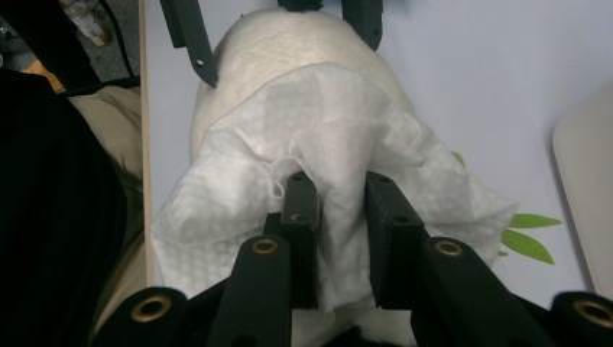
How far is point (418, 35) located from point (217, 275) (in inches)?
10.96

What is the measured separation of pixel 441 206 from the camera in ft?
0.34

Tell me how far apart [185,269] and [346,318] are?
0.170ft

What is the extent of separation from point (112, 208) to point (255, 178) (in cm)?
29.6

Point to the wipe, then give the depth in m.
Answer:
[239,188], 0.095 m

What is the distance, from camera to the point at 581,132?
0.21 metres

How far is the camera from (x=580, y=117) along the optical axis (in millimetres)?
215

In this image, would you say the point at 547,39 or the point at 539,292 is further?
the point at 547,39

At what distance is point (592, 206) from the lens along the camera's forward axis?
206mm

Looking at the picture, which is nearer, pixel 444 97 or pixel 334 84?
pixel 334 84

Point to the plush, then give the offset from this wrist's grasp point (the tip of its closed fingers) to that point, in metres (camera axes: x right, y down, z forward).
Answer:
(253,49), offset (-0.031, -0.059, 0.020)

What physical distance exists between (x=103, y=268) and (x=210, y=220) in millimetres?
293

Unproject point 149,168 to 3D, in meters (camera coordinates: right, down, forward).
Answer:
(-0.124, -0.004, 0.247)

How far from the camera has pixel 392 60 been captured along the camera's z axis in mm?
276

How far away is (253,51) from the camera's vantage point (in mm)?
132

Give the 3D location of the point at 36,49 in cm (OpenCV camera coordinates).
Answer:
(-38.6, -17.7, 44.8)

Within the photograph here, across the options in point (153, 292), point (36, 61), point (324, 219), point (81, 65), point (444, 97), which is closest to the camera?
point (153, 292)

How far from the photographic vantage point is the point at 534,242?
0.22 m

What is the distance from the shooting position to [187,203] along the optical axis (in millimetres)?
91
